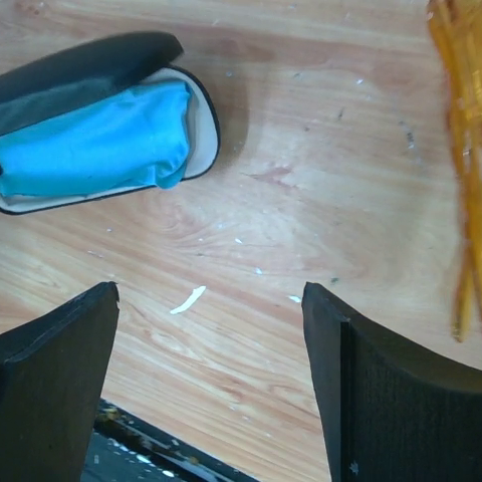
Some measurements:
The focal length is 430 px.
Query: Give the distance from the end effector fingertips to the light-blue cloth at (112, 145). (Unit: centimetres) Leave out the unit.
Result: 11.5
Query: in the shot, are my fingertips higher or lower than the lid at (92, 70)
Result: lower
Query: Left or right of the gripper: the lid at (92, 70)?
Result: left
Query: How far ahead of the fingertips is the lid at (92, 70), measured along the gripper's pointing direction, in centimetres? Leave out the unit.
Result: 6.7
